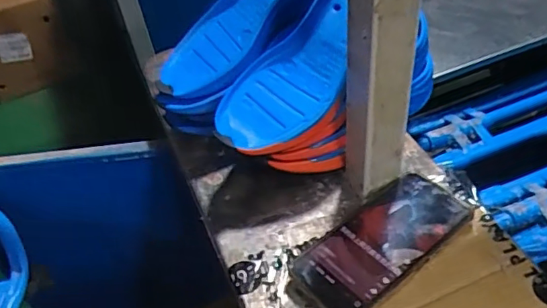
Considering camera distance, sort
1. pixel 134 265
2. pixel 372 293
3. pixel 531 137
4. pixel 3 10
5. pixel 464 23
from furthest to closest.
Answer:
pixel 3 10 > pixel 134 265 > pixel 464 23 > pixel 531 137 > pixel 372 293

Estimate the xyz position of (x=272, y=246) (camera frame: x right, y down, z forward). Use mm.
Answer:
(-1, 86, 475)

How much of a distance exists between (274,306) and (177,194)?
1.169 feet

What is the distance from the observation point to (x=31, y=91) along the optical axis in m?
2.125

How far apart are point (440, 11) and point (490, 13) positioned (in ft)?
0.222

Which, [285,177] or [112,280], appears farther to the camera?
[112,280]

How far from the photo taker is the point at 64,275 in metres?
0.867

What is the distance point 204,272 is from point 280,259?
0.447 metres

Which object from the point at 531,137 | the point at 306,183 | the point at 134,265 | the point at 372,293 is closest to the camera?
the point at 372,293

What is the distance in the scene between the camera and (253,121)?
489mm

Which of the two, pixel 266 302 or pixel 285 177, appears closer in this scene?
pixel 266 302

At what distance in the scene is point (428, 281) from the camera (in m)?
0.425

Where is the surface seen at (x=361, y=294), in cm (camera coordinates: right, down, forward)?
(7.0, 11.2, 40.7)

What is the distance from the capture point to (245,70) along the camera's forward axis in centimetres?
49.9

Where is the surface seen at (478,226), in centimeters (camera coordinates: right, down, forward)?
(18.5, 6.5, 45.4)

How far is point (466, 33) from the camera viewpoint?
0.686 meters

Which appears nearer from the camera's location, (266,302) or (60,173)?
(266,302)

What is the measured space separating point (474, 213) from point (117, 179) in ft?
1.591

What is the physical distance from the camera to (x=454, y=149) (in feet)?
2.008

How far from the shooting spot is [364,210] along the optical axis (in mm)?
473

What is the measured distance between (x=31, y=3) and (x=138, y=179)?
1.502m

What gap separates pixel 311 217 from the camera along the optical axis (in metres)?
0.494

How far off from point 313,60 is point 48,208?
0.495 meters
